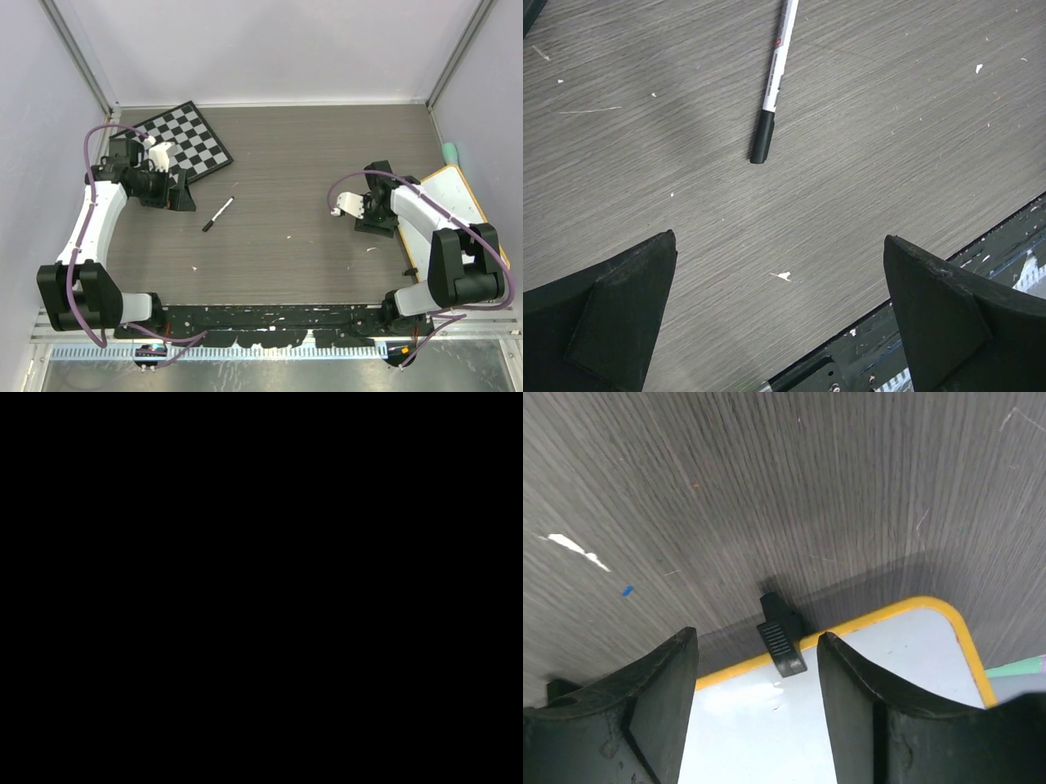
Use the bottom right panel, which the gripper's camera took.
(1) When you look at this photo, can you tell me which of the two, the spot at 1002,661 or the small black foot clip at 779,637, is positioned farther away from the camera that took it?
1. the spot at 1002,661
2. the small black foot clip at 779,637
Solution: 1.
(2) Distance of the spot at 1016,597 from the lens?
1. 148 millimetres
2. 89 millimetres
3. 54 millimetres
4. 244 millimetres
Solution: 4.
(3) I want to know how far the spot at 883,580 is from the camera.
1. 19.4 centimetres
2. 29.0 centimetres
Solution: 1.
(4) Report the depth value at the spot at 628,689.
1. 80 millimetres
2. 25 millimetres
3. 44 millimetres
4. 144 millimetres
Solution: 1.
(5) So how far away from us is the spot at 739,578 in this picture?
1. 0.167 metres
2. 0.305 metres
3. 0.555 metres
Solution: 1.
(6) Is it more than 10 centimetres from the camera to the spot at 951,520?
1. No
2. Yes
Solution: 2.
